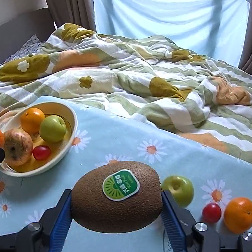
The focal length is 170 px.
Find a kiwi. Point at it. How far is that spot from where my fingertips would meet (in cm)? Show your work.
Where the fingertips would meet: at (117, 197), depth ≈ 12.9 cm
Kiwi: at (115, 196), depth ≈ 9.5 cm
Forward = object depth − fingertip depth = 9.5 − 12.9 = -3.4 cm
Right of the fingertips ≈ -0.1 cm
Down from the fingertips ≈ -1.0 cm
Straight-line distance = √(forward² + right² + down²) = √((-3.4)² + (-0.1)² + (-1.0)²) = 3.5 cm
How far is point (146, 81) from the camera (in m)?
0.683
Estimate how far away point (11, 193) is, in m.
0.280
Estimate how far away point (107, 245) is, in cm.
22.2
